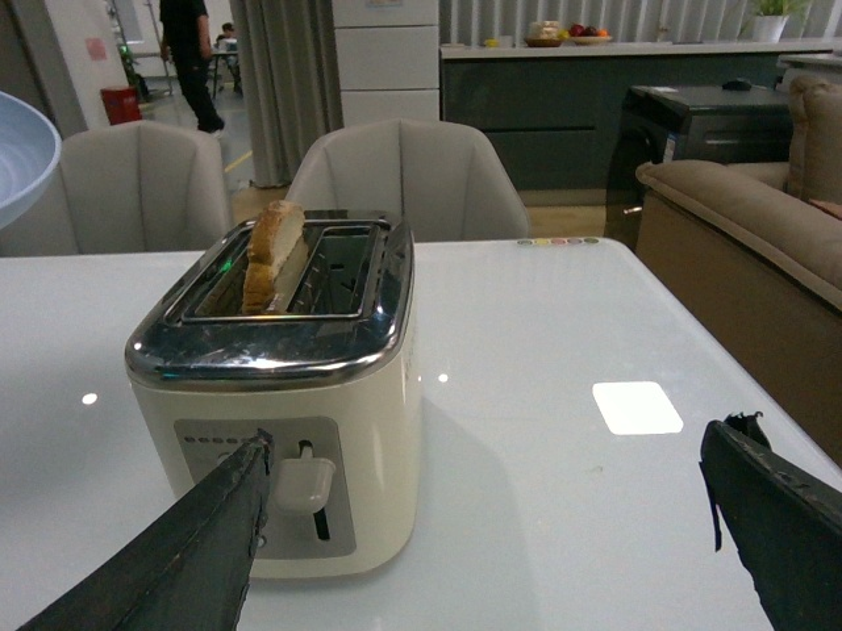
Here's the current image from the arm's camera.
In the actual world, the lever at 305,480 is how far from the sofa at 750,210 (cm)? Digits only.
129.5
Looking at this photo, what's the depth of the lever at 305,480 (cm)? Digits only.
25.3
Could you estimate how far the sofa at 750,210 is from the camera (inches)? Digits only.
47.3
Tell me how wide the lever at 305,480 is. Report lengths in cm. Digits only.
2.6
